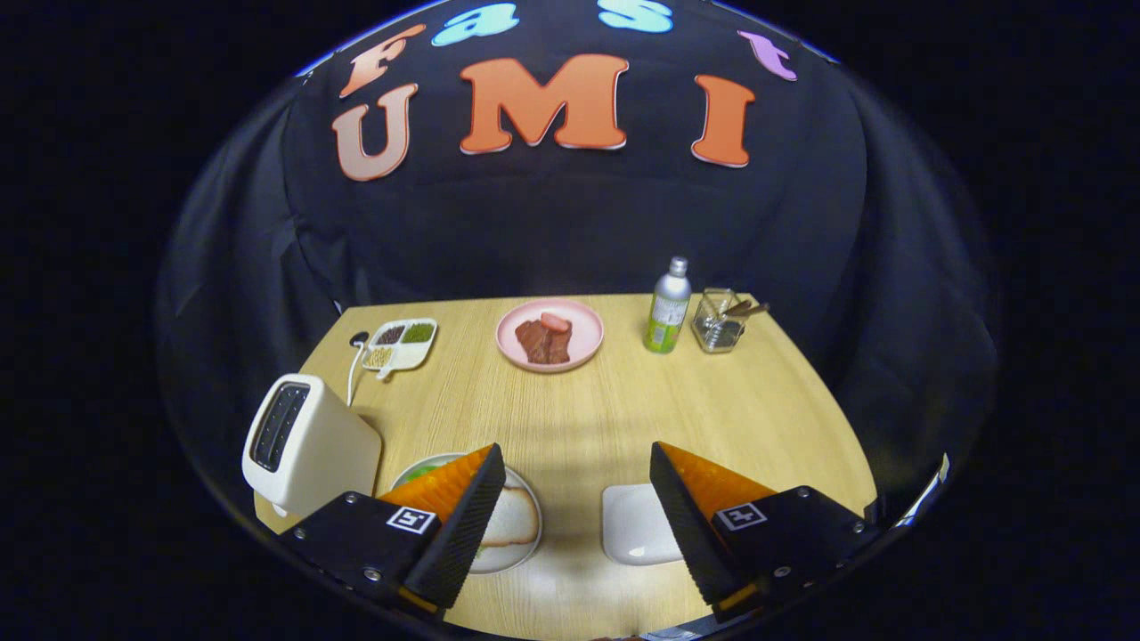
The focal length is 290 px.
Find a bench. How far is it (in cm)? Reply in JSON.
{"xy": [570, 417], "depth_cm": 40.9}
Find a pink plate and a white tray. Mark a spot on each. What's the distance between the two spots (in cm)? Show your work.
Pink plate: at (583, 342), depth: about 54.1 cm
White tray: at (637, 524), depth: about 26.6 cm
Offset across the image: about 24.6 cm
Depth offset = 54.1 - 26.6 = 27.5 cm
Total distance = sqrt(offset across the image^2 + depth offset^2) = sqrt(24.6^2 + 27.5^2) = 36.9 cm
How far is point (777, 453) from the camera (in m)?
0.327
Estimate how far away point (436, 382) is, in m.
0.455
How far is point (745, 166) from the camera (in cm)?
49.8
